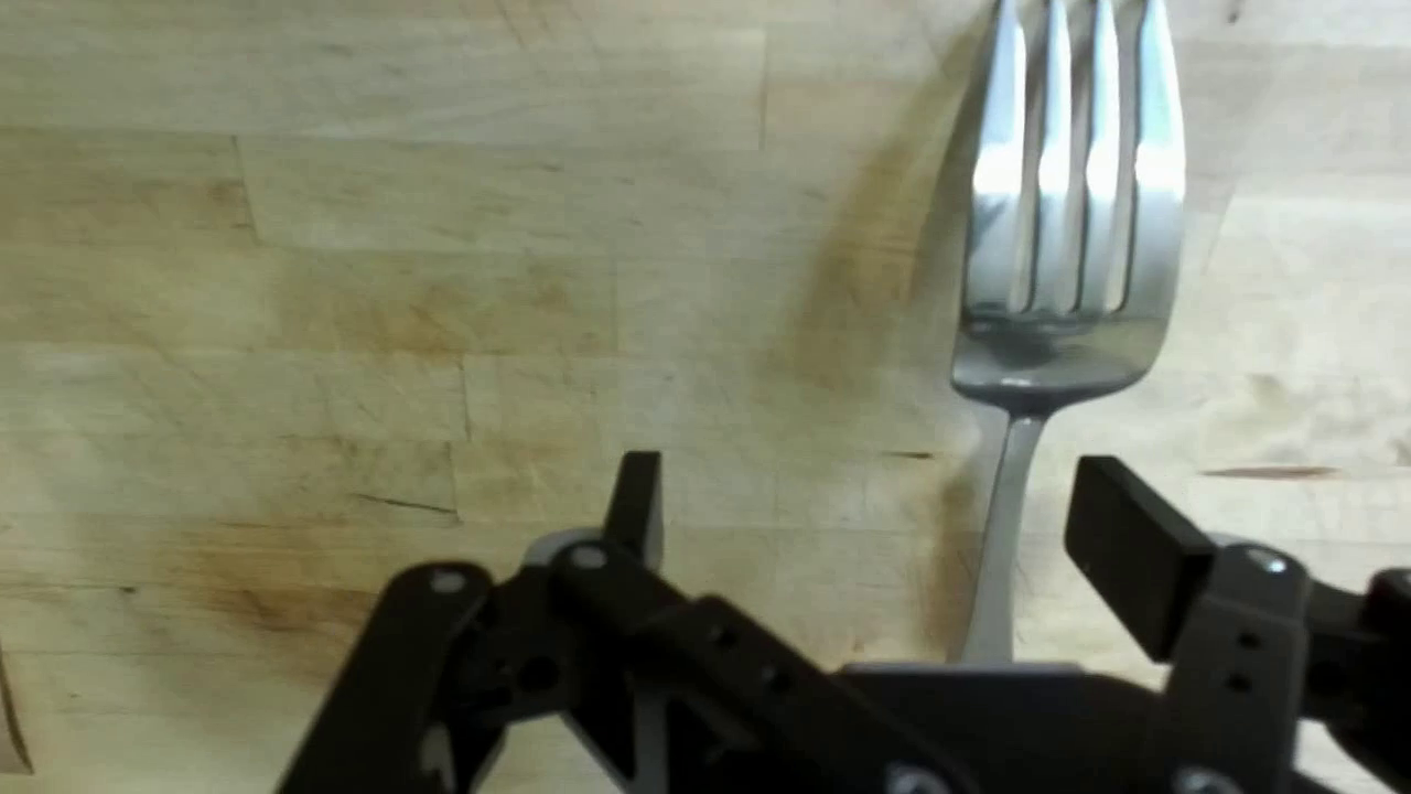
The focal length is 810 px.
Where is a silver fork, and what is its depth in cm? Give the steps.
Pixel: (1055, 343)
Opposite edges: (960, 320), (1162, 340)
Span in the image = √((1162 − 960)² + (340 − 320)²) = 203 px
Actual span ≈ 4.1 cm
Depth = focal length × actual span / span in the image = 810 × 4.1 / 203 = 16.4 cm
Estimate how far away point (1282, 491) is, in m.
0.202
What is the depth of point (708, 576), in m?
0.212
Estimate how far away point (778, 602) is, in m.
0.217
